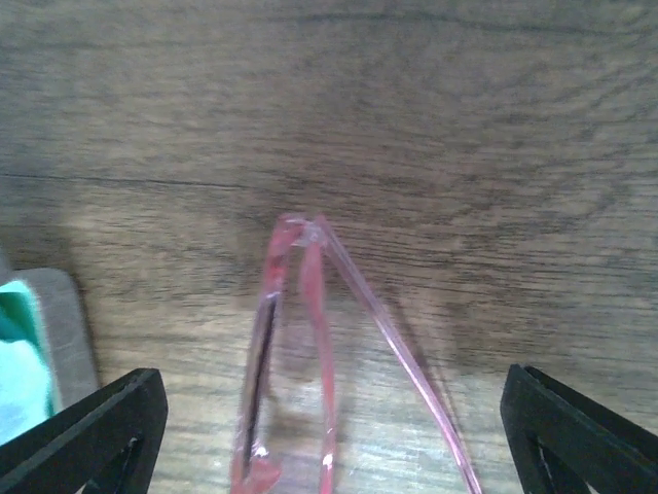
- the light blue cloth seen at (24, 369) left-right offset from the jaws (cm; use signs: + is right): -10.0
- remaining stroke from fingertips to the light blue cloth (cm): 2.6
